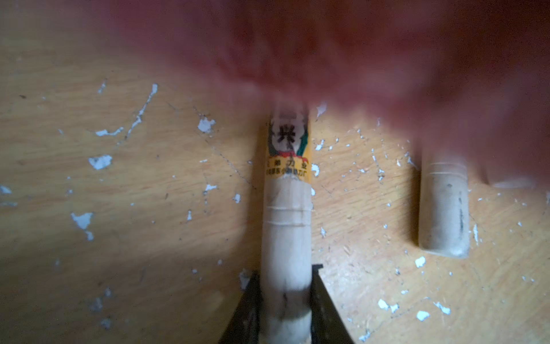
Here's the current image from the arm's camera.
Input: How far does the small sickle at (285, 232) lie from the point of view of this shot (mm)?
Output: 85 millimeters.
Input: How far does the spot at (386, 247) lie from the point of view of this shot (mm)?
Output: 120 millimeters.
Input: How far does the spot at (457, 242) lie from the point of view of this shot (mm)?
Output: 104 millimeters.
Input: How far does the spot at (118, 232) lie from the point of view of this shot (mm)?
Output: 88 millimeters.
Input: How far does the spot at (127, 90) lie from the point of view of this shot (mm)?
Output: 98 millimeters.
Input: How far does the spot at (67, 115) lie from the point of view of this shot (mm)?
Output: 90 millimeters.
